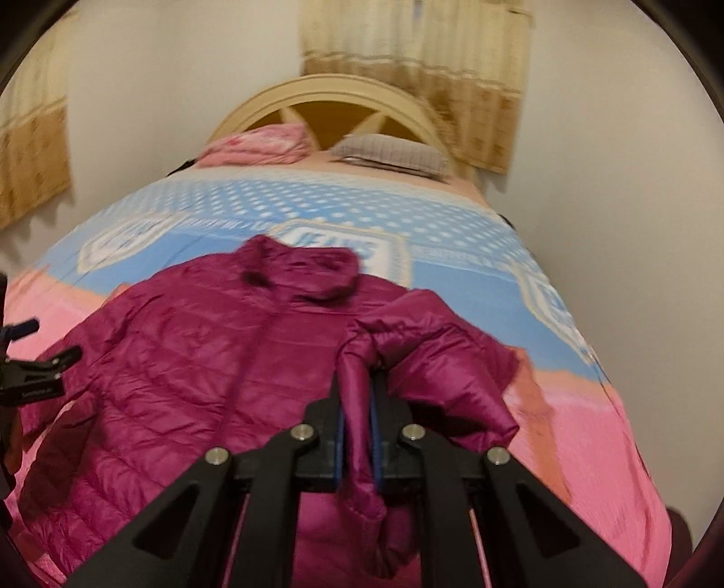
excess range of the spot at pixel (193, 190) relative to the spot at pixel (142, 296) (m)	0.53
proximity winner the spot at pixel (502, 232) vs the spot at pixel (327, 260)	spot at pixel (327, 260)
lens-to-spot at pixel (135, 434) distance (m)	0.19
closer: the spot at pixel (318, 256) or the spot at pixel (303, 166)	spot at pixel (318, 256)
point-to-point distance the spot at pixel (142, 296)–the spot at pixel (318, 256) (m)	0.30
